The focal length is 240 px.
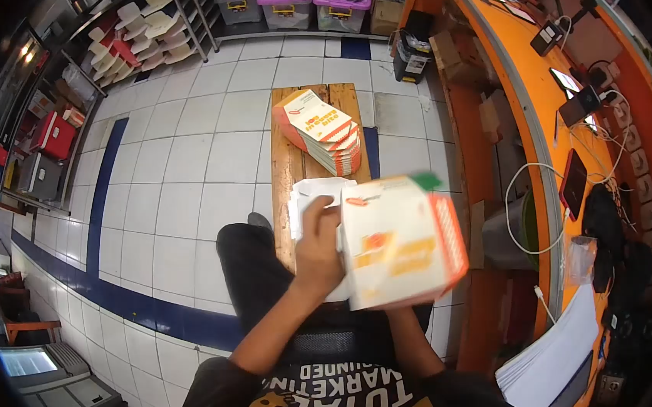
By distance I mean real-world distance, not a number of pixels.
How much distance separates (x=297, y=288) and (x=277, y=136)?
0.515 m

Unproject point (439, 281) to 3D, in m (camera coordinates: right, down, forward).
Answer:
(0.125, 0.086, 0.233)

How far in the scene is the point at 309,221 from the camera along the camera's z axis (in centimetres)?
29.2

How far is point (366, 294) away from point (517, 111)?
470 millimetres

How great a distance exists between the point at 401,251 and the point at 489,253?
67.5 cm

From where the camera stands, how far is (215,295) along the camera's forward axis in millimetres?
987

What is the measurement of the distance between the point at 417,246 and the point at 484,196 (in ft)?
2.509

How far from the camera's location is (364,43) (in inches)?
52.71

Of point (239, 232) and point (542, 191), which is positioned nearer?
point (542, 191)

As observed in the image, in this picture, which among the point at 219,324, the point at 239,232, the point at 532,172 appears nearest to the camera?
the point at 532,172

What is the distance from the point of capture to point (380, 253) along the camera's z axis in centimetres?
25.2

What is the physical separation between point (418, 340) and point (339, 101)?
714mm

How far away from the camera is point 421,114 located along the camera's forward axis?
1214mm

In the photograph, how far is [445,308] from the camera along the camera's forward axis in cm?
99.3

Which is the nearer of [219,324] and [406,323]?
[406,323]

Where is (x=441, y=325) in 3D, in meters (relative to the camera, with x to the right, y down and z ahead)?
(0.579, 0.618, 0.981)

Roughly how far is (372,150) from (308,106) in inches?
25.90

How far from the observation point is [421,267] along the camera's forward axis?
0.237 metres

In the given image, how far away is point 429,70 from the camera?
51.65 inches

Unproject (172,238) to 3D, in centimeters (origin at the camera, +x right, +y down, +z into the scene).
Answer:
(-80.0, 17.9, 104.4)

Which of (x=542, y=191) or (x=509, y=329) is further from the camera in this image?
(x=509, y=329)

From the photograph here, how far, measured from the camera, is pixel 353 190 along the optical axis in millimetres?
309

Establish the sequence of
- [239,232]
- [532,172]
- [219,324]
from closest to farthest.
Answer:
[532,172] < [239,232] < [219,324]
